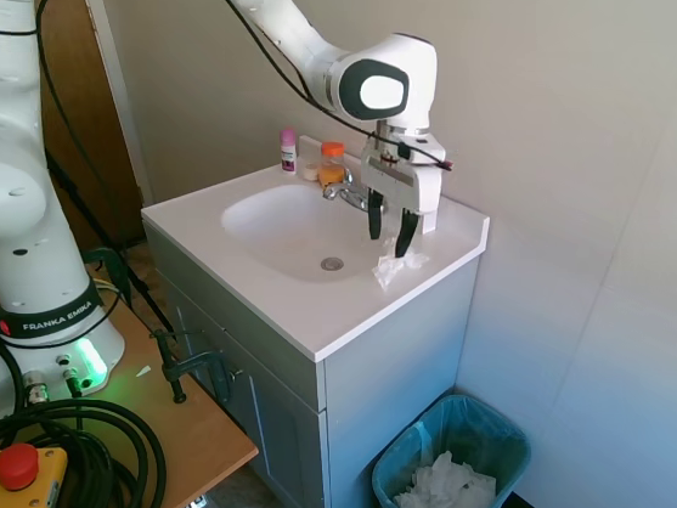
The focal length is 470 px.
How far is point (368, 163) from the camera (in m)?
0.85
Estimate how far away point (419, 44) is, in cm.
69.6
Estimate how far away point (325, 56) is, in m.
0.73
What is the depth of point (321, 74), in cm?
71.2
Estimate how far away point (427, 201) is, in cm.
74.2
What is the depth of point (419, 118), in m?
0.74
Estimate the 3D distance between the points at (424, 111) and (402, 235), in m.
0.20
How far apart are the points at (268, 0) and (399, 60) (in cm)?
19.5
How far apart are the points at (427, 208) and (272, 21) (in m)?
0.35
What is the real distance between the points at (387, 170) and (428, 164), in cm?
9.5
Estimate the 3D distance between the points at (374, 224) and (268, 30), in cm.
36.3
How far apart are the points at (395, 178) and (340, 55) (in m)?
0.20
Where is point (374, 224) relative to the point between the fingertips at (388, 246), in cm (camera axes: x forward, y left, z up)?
1.4, 2.5, 4.1
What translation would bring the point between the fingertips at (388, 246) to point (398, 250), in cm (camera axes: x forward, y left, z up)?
-4.7, -1.6, -1.0
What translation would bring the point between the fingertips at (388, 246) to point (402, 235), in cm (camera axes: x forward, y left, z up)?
-6.4, -2.4, 1.6
